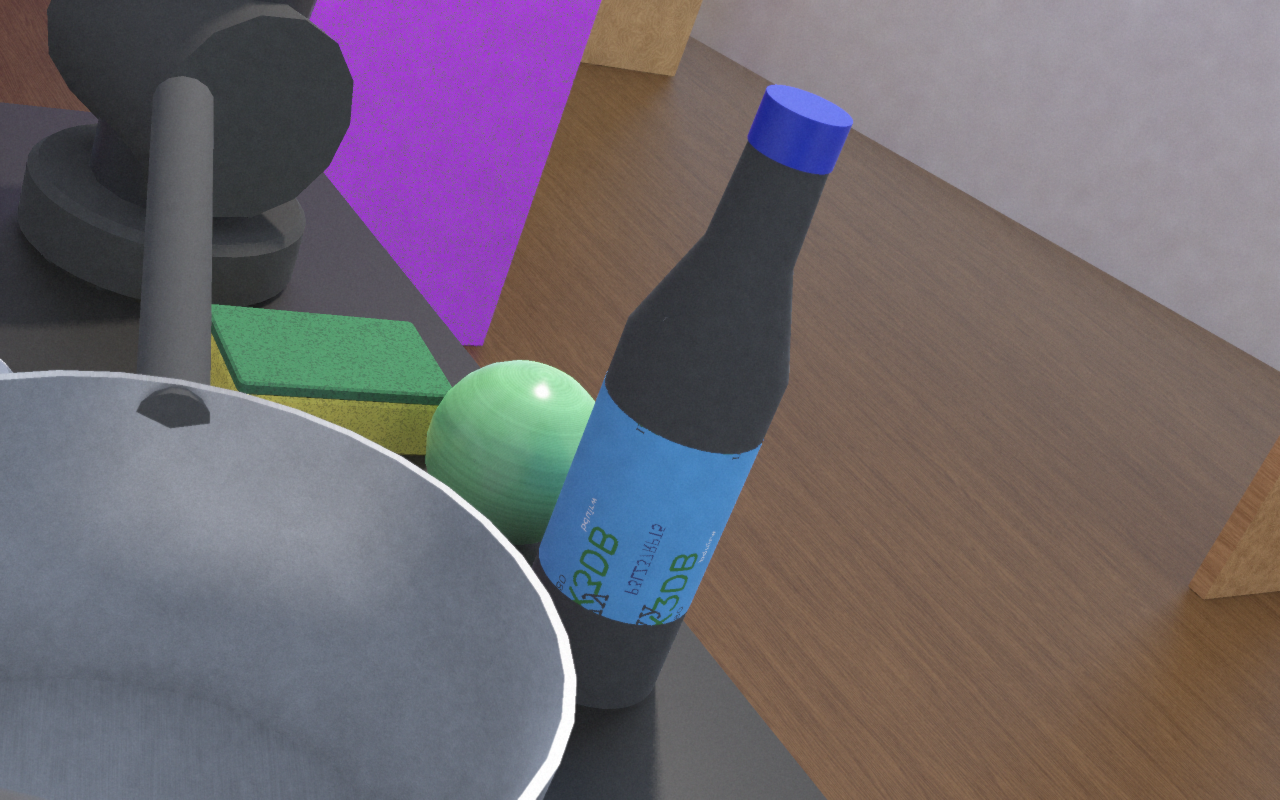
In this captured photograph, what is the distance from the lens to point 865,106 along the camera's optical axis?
13.025ft

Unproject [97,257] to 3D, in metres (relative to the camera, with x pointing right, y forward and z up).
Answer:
(-0.240, 0.742, 0.063)

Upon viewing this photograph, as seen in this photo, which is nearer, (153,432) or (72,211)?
(153,432)

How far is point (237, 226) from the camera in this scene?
77.5 cm

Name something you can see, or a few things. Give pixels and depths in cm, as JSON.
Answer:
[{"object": "sponge", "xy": [332, 370], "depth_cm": 69.6}]

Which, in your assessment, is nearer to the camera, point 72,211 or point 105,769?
point 105,769

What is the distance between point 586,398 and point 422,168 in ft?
4.991

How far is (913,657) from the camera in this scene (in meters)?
2.051

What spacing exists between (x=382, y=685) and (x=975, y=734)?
5.053 feet

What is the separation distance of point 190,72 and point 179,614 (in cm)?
27.1

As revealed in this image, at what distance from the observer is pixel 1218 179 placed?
138.66 inches

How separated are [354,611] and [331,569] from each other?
0.049ft

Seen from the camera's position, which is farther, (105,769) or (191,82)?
(191,82)

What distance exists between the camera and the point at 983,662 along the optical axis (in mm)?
2098

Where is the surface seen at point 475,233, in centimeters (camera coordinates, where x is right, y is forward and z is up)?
(-22.0, 224.3, 22.3)

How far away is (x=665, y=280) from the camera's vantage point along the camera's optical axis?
56.9 cm

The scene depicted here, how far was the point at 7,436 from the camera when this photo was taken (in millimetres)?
472

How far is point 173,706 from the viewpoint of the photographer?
1.760ft
